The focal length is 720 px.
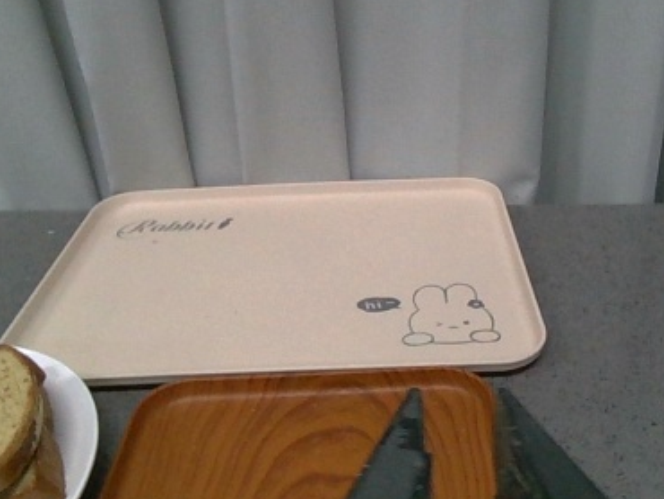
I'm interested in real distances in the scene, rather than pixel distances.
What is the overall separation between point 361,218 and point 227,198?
0.13 metres

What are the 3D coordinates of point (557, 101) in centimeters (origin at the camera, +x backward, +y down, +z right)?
(-62.5, -13.3, 20.2)

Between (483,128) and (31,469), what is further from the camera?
(483,128)

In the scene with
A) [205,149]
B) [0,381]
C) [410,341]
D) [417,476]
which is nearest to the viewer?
[417,476]

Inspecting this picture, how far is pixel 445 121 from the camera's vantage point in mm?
635

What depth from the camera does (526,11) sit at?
571mm

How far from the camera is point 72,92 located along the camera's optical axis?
2.150 ft

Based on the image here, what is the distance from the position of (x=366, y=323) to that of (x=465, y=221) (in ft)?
0.54

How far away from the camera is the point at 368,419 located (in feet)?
1.42

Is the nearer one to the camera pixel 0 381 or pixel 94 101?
pixel 0 381

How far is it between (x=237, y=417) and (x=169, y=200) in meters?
0.30

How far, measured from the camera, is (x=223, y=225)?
654 millimetres

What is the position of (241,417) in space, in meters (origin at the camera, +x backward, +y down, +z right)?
(-0.446, 0.103, -0.055)

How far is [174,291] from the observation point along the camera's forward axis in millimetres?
574

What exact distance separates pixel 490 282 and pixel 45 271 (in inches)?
14.44

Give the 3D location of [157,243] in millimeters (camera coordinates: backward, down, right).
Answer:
(-636, -6, -151)

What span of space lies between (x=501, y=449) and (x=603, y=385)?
0.39m

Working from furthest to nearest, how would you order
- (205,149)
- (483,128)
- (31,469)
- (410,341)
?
1. (205,149)
2. (483,128)
3. (410,341)
4. (31,469)

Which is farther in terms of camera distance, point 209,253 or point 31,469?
point 209,253

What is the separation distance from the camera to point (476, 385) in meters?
0.44

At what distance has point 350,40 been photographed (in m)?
0.61

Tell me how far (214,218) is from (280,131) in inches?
3.96

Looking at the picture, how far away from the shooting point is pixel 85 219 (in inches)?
25.81
